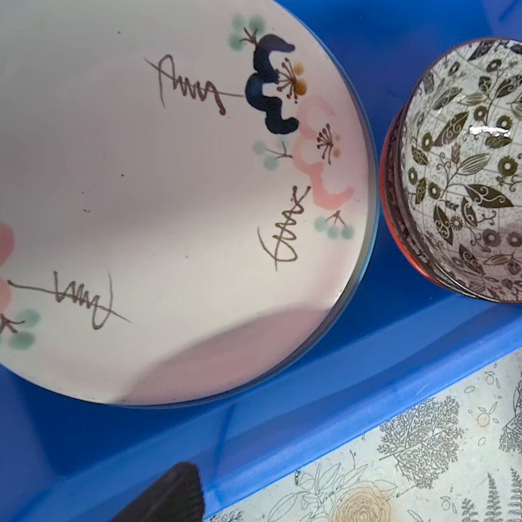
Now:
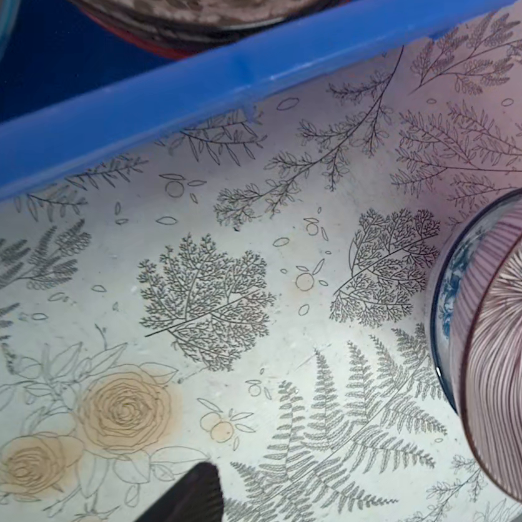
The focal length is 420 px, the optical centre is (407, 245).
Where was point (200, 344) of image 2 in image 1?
[412, 466]
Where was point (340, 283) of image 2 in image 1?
[507, 421]
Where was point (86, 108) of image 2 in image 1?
[470, 352]
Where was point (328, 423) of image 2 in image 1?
out of view
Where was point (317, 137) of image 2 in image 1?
hidden
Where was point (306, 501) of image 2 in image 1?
out of view
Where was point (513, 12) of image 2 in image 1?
out of view
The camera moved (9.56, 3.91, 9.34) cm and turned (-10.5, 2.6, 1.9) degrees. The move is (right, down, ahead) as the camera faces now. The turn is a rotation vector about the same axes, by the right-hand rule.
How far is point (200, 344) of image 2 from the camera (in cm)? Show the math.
Same point in image 1: (412, 466)
Lens distortion: small, but non-square pixels can throw off triangulation
Estimated depth ≈ 20.5 cm
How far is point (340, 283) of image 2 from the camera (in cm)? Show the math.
Same point in image 1: (507, 421)
Lens distortion: small, but non-square pixels can throw off triangulation
Estimated depth ≈ 22.4 cm
